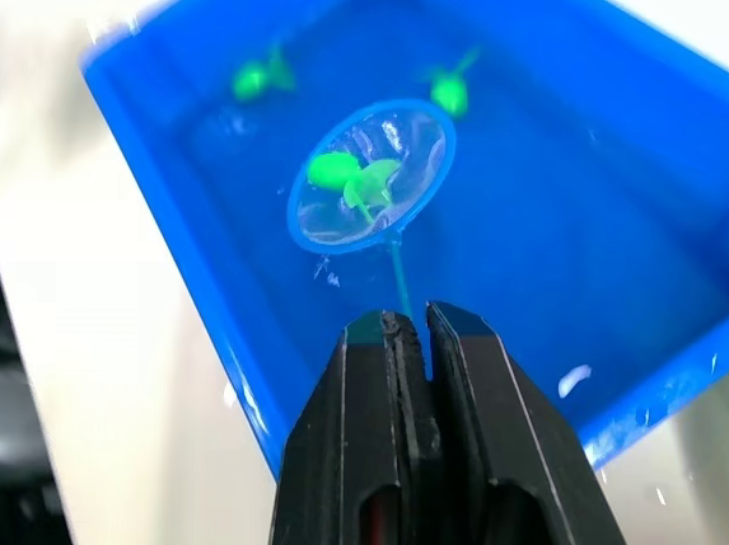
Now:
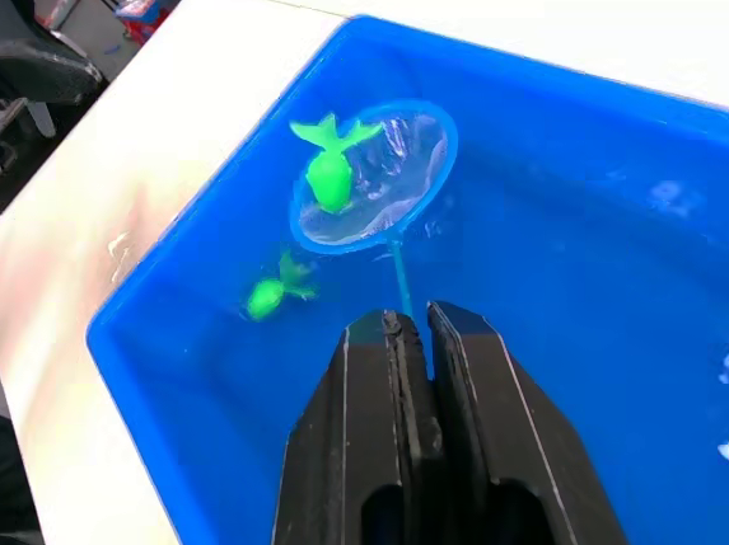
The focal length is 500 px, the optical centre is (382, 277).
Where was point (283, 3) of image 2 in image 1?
out of view
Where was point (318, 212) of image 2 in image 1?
moved
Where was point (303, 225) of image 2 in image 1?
moved
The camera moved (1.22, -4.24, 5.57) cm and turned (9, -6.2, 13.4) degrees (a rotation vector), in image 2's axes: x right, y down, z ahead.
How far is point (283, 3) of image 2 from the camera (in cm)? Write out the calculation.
Match in image 1: out of view, so can't triangulate
Depth by eye ~ 44.6 cm
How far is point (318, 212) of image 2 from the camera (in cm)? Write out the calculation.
Match in image 1: it moved, so can't triangulate
Depth by eye ~ 19.5 cm
